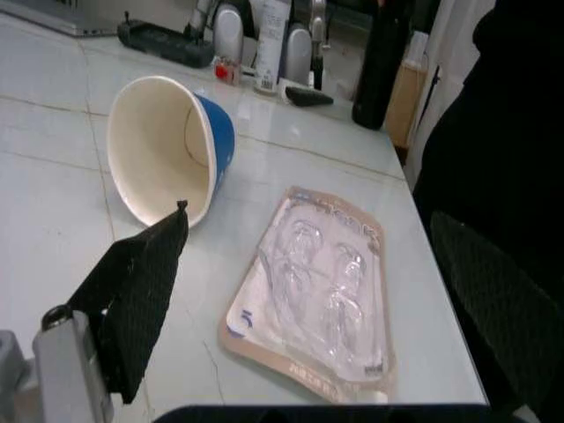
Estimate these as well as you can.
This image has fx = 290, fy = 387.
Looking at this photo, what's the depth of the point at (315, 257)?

25.3 cm

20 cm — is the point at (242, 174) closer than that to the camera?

No

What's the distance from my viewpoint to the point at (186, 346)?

16.9 cm

